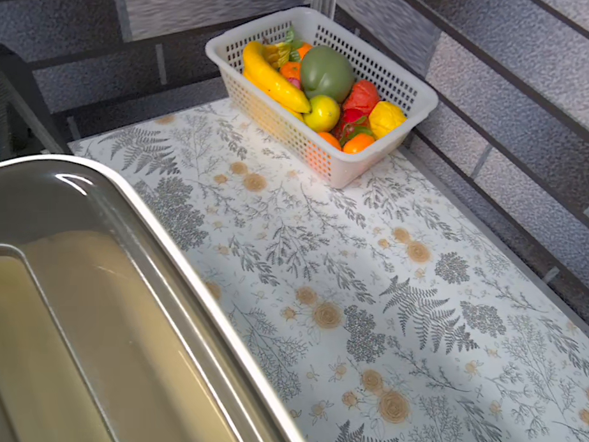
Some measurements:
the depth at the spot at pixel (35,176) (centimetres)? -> It's roughly 19.6 centimetres from the lens.
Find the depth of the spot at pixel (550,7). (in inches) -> 23.0 inches from the camera.
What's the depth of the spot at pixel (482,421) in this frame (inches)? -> It's 20.2 inches away.
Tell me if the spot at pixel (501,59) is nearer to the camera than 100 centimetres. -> yes
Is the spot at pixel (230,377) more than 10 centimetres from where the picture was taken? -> yes
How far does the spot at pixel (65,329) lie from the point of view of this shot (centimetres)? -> Estimated at 16.9 centimetres.
